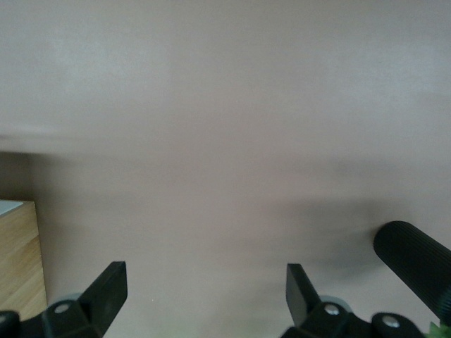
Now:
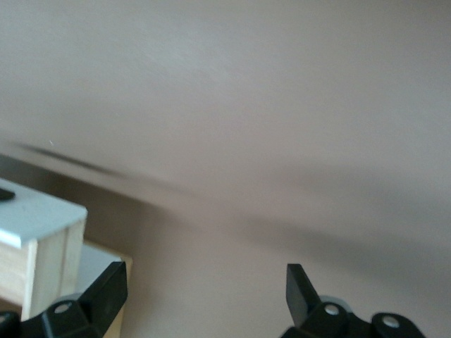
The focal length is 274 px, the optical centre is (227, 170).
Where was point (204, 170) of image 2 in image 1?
[66, 118]
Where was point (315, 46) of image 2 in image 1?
[114, 14]
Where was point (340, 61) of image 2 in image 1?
[133, 22]
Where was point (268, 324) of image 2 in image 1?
[147, 221]
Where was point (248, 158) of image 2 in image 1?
[94, 102]
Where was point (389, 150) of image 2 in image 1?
[181, 75]
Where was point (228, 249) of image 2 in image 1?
[102, 173]
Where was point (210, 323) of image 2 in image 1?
[107, 234]
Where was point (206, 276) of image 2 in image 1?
[92, 198]
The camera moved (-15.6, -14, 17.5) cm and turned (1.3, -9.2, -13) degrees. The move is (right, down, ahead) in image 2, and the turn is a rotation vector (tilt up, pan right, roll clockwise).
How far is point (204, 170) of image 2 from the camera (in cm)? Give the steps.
Same point in image 1: (66, 118)
Lens distortion: small
Corrected for the turn = (66, 118) rotated by (-1.3, 9.2, 13) degrees = (134, 100)
Disparity in x = 134 - 204 = -70 px
Pixels from centre = 134 - 227 = -93 px
Depth = (focal length · move right - pixels from centre · move ahead) / disparity = (274 · (-15.6) - (-93) · 17.5) / (-70) = (-4274.4 - (-1627.5)) / (-70) = -2646.9 / (-70) = 37.8 cm
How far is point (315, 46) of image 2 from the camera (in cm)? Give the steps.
Same point in image 1: (114, 14)
Lens distortion: small
Corrected for the turn = (114, 14) rotated by (-1.3, 9.2, 13) degrees = (198, 13)
Disparity in x = 198 - 315 = -117 px
Pixels from centre = 198 - 227 = -29 px
Depth = (focal length · move right - pixels from centre · move ahead) / disparity = (274 · (-15.6) - (-29) · 17.5) / (-117) = (-4274.4 - (-507.5)) / (-117) = -3766.9 / (-117) = 32.2 cm
